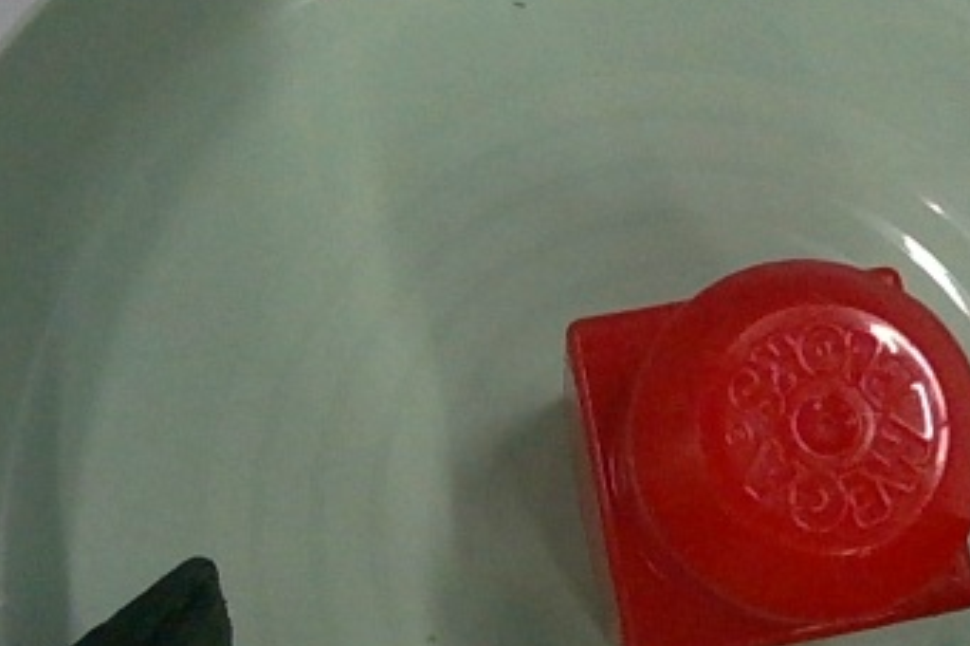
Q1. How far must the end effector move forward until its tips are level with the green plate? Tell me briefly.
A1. 0.070 metres more.

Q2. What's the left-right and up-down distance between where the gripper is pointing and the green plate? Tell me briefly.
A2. 0.019 metres left and 0.031 metres up.

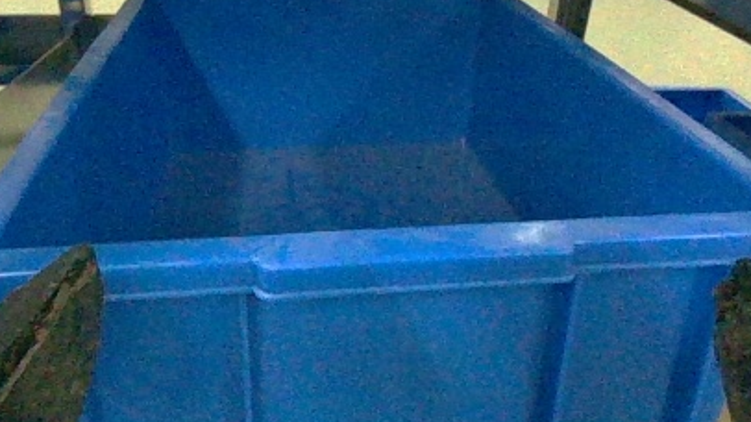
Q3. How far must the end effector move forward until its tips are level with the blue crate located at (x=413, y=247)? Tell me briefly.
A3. 0.131 metres more.

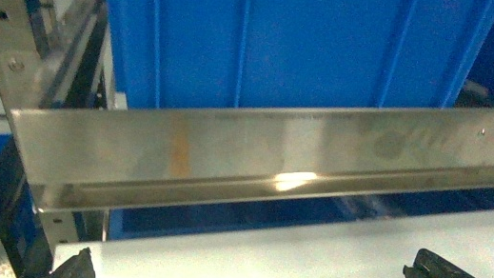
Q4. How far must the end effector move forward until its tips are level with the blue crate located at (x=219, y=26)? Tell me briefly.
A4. 0.234 metres more.

